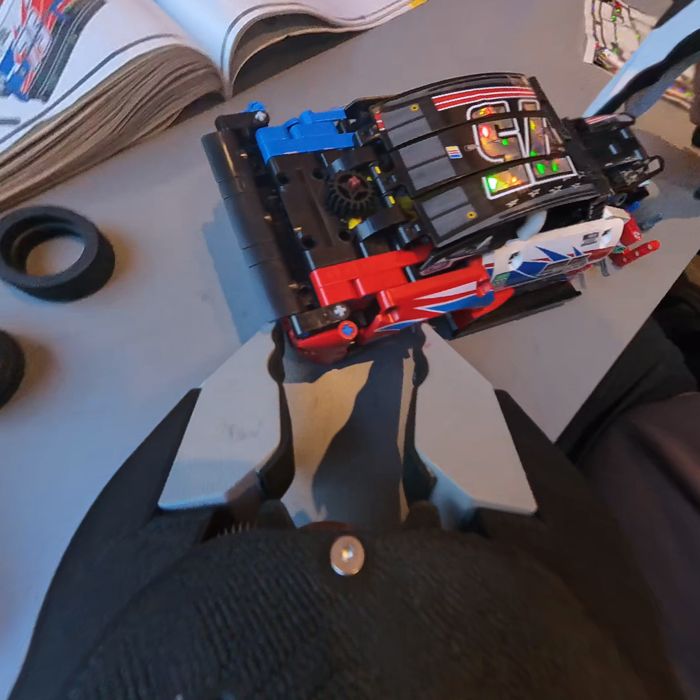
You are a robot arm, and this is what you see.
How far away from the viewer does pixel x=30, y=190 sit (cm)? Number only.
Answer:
14.7
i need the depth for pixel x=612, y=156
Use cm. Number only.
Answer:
16.4
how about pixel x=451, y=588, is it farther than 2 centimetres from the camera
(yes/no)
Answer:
Yes
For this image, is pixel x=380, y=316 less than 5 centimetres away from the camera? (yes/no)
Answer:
No
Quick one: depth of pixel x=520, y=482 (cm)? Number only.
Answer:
6.5
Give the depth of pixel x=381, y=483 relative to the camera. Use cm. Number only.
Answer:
14.6
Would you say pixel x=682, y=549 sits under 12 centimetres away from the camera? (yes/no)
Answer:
No
